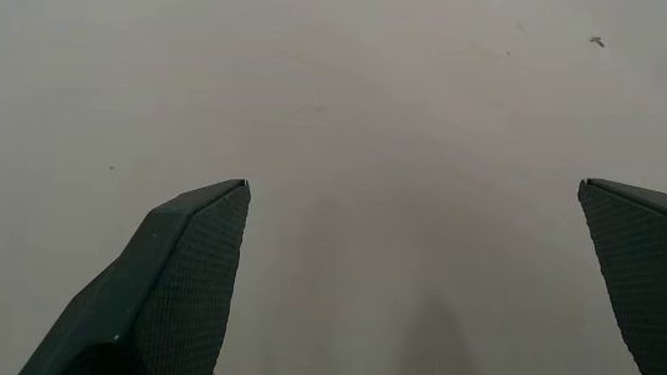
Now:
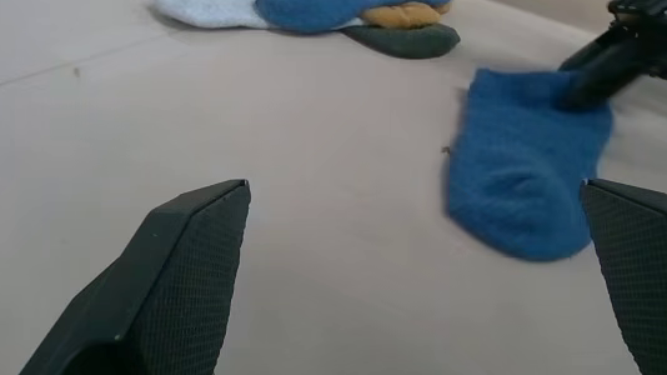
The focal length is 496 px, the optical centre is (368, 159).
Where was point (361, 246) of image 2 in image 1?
[470, 98]
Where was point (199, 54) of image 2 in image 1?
out of view
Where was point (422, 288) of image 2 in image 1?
[520, 148]
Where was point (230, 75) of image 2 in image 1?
out of view
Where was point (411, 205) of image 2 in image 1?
[536, 78]
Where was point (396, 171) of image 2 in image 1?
[532, 46]
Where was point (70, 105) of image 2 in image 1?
out of view
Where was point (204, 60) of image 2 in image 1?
out of view
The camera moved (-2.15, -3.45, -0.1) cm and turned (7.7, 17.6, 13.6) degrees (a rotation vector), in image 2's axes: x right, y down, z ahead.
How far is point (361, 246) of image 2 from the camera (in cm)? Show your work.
Same point in image 1: (470, 98)
Lens distortion: small
Without the rotation = (470, 98) rotated by (-7.7, -17.6, -13.6) degrees = (308, 161)
Parallax in y = 161 − 246 = -85 px
Pixels from centre = 161 − 159 = 2 px
Depth = (focal length × move down − pixels from centre × move ahead) / parallax = (496 × (-3.45) − 2 × (-0.1)) / (-85) = (-1711.2 − (-0.2)) / (-85) = -1711 / (-85) = 20.1 cm
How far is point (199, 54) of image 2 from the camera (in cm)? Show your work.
Same point in image 1: out of view, so can't triangulate
Depth ≈ 31.6 cm
